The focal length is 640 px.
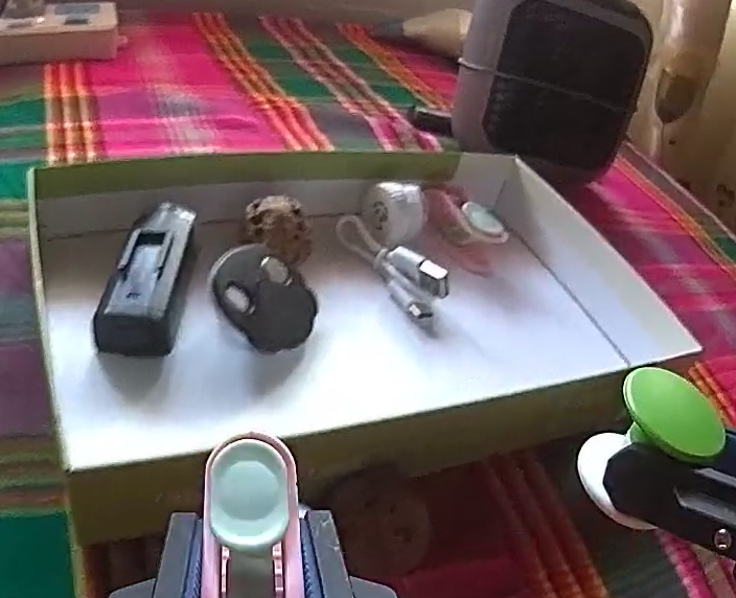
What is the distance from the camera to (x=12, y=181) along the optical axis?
270 millimetres

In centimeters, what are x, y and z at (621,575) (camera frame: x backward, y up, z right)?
(-19.5, -9.0, 9.1)

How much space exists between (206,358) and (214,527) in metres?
0.12

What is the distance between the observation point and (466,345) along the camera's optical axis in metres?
0.26

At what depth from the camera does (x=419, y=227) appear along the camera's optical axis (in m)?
0.29

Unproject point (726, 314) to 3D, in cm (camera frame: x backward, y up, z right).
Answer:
(-35.8, -0.3, 22.5)

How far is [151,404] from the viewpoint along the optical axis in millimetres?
193

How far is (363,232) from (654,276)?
194 mm

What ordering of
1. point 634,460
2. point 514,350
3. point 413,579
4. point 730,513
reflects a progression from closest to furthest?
point 730,513, point 634,460, point 413,579, point 514,350

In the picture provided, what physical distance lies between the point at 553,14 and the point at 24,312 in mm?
322

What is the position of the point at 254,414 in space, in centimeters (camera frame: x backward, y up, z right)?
(-20.2, -3.7, -3.6)

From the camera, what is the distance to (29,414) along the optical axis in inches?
7.04

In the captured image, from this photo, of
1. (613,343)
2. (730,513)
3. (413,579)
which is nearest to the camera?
(730,513)

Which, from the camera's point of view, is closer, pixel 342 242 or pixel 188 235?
pixel 188 235

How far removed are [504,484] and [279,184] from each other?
0.16 m

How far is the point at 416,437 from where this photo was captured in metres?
0.18

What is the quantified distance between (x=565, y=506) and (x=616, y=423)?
0.05 meters

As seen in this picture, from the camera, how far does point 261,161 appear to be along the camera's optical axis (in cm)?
27.0

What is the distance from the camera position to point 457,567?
181mm

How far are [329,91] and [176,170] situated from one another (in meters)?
0.22

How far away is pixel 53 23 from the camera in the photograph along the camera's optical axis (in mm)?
389

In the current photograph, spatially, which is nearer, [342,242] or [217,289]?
[217,289]
